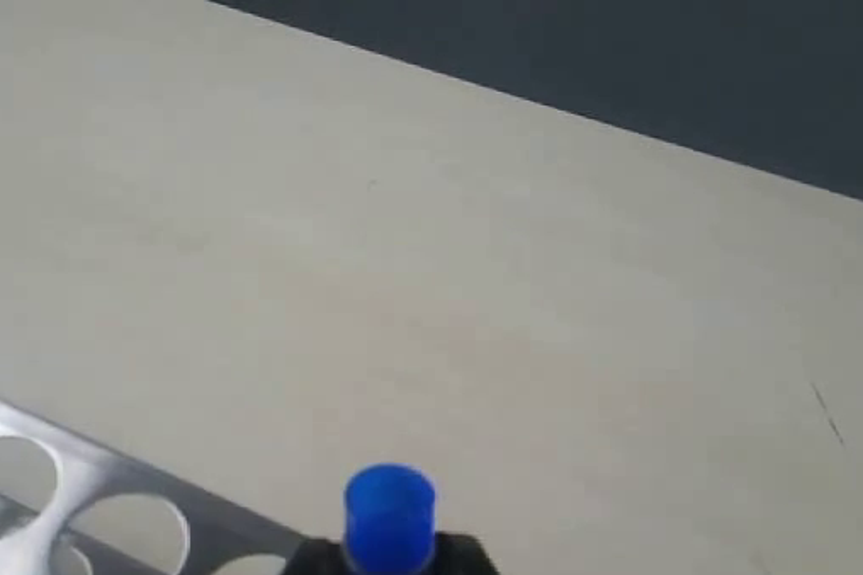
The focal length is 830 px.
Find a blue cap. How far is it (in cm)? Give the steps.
Location: (388, 497)
Opposite edges: (345, 534), (434, 534)
Span in pixels = 434 - 345 = 89 px
True span ≈ 1.1 cm
Distance = focal length × true span / span in pixels = 830 × 1.1 / 89 = 10.3 cm
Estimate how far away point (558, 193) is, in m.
0.35
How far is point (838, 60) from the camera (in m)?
0.34
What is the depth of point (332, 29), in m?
0.44
